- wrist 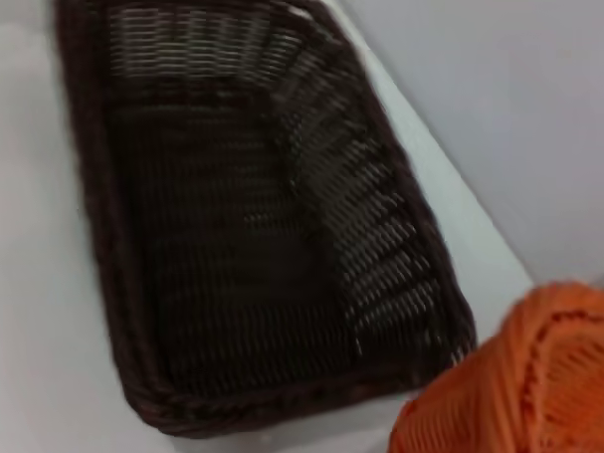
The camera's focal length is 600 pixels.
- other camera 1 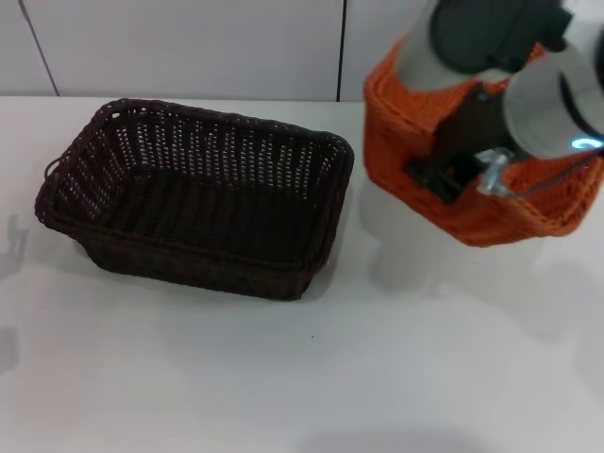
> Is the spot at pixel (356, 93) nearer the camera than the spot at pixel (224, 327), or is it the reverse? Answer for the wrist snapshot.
The spot at pixel (224, 327).
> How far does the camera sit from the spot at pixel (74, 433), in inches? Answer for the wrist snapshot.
13 inches.
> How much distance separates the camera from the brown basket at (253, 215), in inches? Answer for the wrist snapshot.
17 inches.
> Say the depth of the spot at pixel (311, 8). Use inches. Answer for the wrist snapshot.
18 inches.
